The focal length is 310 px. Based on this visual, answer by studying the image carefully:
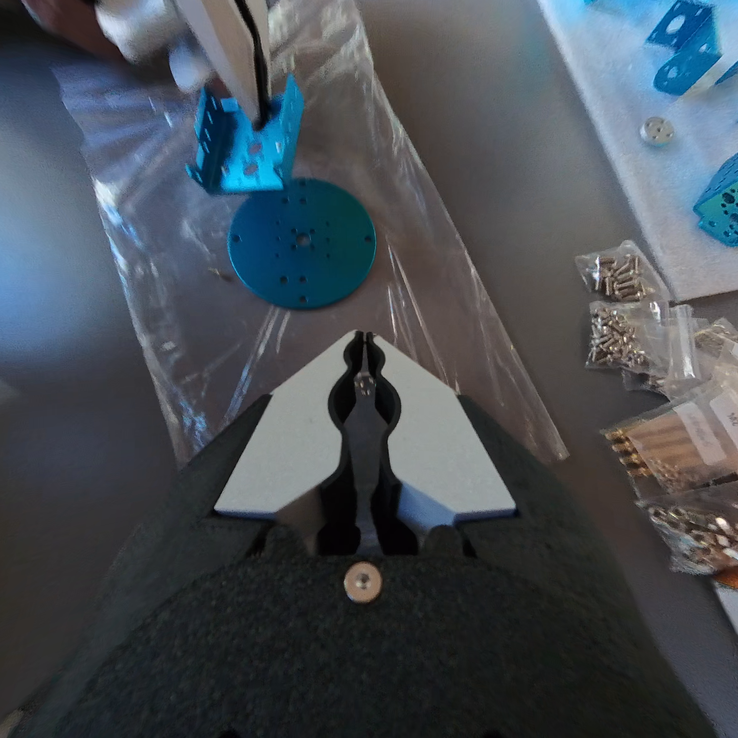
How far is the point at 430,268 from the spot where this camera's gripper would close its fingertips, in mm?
59

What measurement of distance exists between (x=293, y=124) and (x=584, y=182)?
17.9cm

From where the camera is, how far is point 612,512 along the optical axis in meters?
0.151

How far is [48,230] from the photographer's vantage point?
163 millimetres

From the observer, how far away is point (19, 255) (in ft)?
0.521

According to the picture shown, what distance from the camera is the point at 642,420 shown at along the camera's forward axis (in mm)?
154

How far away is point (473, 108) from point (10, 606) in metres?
0.350

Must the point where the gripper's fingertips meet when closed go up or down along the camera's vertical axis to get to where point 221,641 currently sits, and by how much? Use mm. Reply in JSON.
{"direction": "down", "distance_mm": 53}

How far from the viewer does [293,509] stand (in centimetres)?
6.5

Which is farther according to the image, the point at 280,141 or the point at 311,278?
the point at 311,278

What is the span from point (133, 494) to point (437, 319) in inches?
6.59

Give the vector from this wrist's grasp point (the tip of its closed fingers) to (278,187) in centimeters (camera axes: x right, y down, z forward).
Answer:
(-3.8, -6.2, -2.0)

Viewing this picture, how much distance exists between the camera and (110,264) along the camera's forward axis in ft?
0.530

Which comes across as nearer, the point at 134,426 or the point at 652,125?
the point at 134,426

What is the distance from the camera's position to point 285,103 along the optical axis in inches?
4.88

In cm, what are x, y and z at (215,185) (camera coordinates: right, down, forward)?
(-7.1, -8.5, 14.2)

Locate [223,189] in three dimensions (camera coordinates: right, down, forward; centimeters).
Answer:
(-6.6, -8.1, 14.0)

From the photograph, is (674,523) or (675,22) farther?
(675,22)

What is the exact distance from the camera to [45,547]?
0.434 ft

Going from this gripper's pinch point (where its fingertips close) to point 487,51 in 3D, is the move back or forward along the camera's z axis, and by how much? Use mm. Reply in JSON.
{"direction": "forward", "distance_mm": 60}

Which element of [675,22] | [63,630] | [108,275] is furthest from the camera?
[675,22]

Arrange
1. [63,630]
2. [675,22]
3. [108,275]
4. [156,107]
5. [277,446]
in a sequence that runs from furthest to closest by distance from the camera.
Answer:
1. [675,22]
2. [156,107]
3. [108,275]
4. [63,630]
5. [277,446]

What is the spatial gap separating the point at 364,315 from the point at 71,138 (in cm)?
19.5

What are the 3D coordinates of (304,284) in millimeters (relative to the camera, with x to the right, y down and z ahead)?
(-34, -45, 166)

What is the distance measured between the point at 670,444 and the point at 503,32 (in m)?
0.286

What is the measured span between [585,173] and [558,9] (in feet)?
0.442

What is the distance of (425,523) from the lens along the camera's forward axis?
69 millimetres
